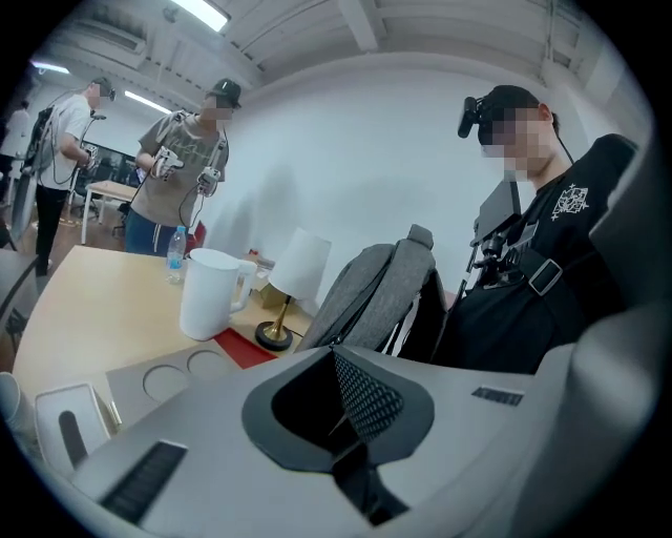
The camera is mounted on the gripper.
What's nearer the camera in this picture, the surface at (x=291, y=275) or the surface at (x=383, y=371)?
Pretty sure it's the surface at (x=383, y=371).

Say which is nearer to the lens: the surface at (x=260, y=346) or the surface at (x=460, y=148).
The surface at (x=260, y=346) is the nearer one.

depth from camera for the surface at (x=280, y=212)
969 millimetres from the camera.

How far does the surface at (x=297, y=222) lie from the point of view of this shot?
Somewhere near 903 millimetres.

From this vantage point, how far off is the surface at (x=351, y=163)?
Estimated at 800 millimetres.

